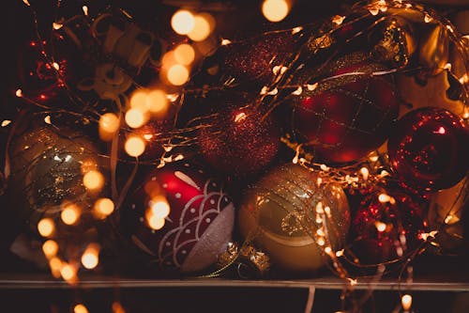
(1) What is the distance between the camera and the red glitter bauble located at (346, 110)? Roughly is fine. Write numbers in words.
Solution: Four hundred fifty-nine millimetres
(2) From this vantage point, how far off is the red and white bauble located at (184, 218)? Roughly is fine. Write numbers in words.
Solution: Four hundred sixty-seven millimetres
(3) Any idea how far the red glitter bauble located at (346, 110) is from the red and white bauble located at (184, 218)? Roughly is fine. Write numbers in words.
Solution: One hundred thirty-nine millimetres
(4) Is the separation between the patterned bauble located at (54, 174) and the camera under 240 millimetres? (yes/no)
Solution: No
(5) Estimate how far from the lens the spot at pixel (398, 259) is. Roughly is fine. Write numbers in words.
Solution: Four hundred eighty-one millimetres
